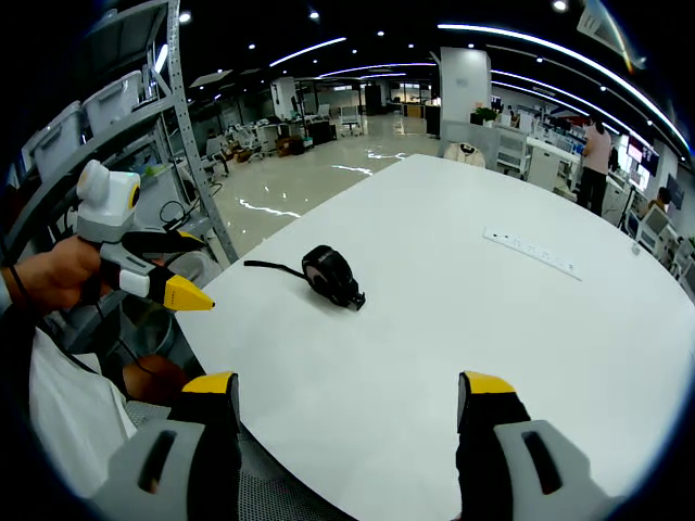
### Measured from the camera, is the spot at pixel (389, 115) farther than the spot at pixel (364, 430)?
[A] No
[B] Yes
[B]

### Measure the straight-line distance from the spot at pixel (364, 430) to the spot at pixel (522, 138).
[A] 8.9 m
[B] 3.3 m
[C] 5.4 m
[B]

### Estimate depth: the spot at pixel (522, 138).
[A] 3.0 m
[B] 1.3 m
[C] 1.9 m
[C]

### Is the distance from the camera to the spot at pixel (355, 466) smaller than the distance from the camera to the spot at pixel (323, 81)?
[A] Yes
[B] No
[A]

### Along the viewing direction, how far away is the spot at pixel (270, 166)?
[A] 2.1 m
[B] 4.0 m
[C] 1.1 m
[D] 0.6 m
[B]

